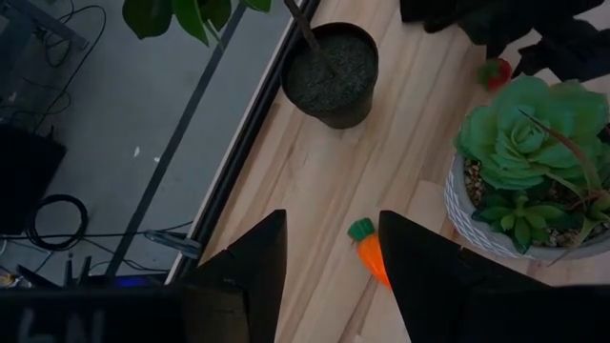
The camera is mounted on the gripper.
need to line up on the white pot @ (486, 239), how much each way
In centimeters, please. Round it.
14 cm right and 8 cm down.
Check whether the carrot @ (360, 232) sits less than 13 cm away from the jaw tips.
no
Along the approach direction, how far is the white pot past the fingertips in centimeters? Round it.
13 cm.
